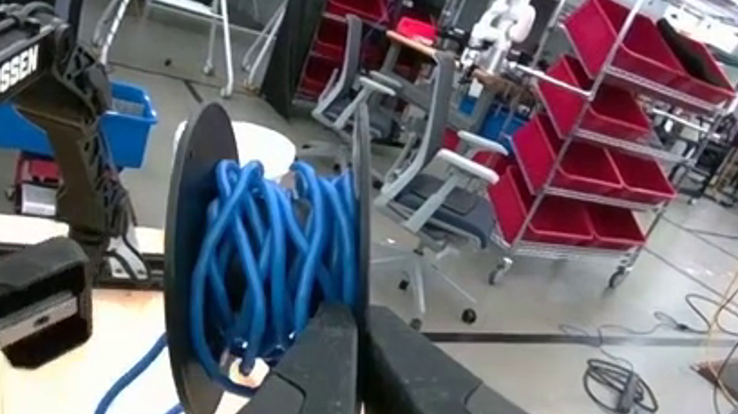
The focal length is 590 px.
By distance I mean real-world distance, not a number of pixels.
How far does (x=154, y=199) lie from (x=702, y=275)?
4.057 meters

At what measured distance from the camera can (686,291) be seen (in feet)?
14.481

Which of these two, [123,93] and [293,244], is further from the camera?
[123,93]

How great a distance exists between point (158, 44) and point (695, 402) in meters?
4.667

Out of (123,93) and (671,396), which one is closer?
(123,93)

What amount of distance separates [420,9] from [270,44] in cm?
134.4

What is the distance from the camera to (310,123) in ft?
15.447

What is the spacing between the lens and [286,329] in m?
0.106

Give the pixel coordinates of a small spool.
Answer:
[189,257]

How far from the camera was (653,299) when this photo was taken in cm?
405.8

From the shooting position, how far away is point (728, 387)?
3.136 m

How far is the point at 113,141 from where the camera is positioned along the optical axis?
2060mm

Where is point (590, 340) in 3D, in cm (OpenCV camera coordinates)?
(112.5, 69.3, 313.0)

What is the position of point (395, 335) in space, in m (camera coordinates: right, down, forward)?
(0.004, 0.020, 0.090)

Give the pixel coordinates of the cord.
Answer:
(263, 268)

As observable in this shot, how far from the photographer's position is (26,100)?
470 millimetres

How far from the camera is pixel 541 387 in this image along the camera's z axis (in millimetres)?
2533

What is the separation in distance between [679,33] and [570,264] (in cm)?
152.9

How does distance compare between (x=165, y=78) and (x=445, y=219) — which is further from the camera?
(x=165, y=78)
